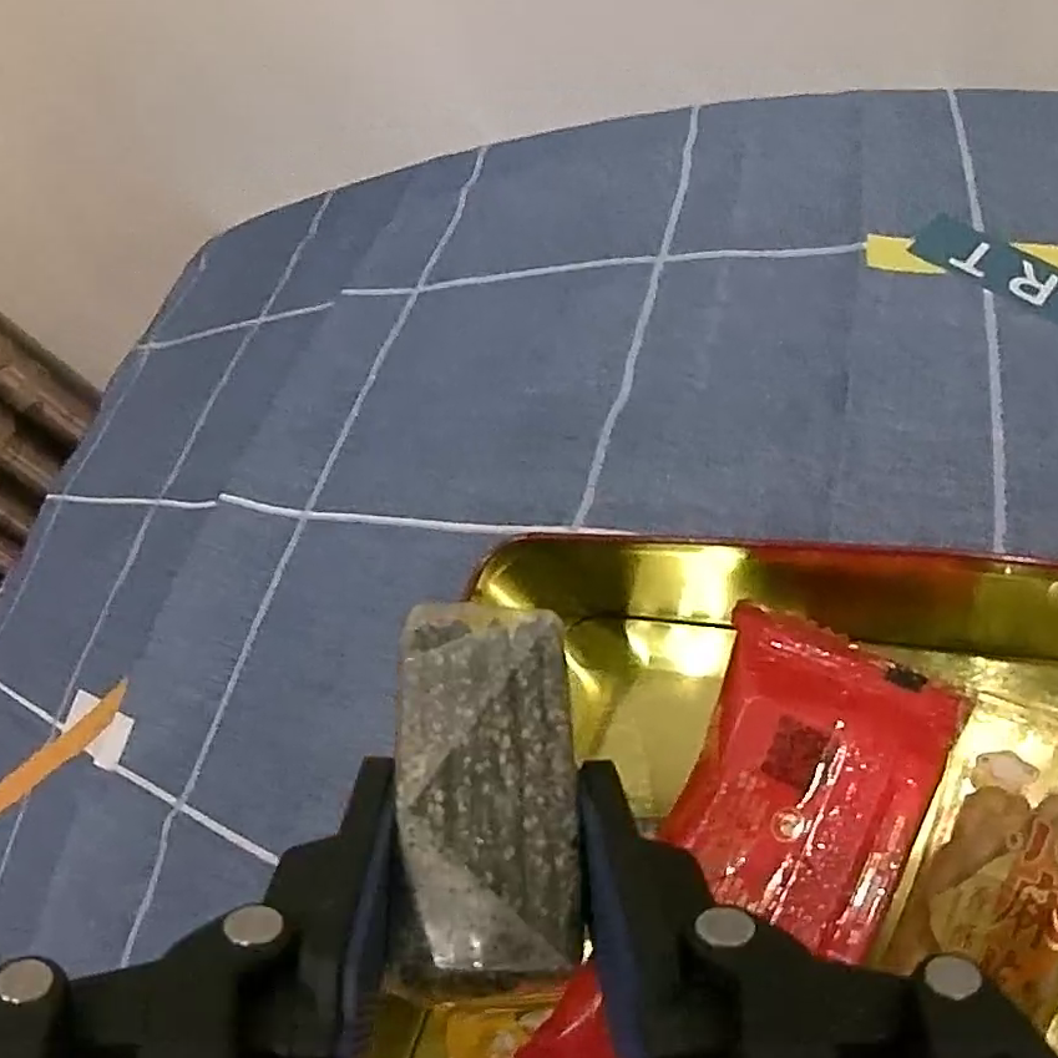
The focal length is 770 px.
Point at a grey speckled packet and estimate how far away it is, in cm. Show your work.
Location: (484, 692)
Opposite edges: (396, 799), (573, 799)
Size in the image = 573 − 396 = 177 px
True size ≈ 2.6 cm
Depth = focal length × true size ÷ size in the image = 770 × 2.6 ÷ 177 = 11.3 cm
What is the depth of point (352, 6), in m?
0.320
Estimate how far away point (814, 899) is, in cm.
13.0
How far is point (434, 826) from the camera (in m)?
0.105
